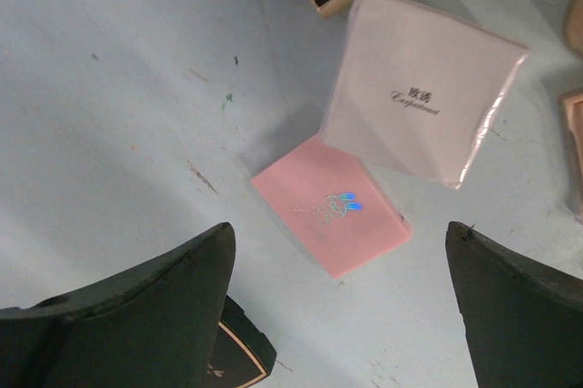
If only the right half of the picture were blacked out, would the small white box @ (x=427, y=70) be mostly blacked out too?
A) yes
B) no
A
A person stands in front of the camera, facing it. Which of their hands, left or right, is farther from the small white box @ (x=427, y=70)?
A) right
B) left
A
